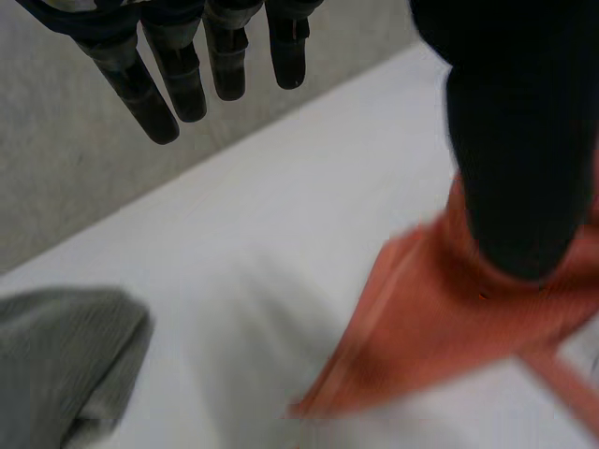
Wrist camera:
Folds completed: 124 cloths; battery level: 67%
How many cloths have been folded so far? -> So far, 124 cloths have been folded.
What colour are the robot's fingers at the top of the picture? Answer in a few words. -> Black
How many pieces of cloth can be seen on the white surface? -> There are two pieces of cloth on the white surface.
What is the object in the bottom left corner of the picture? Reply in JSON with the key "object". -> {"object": "grey cloth"}
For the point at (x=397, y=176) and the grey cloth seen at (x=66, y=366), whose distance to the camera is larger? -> point at (x=397, y=176)
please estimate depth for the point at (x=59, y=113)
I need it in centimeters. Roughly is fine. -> 53
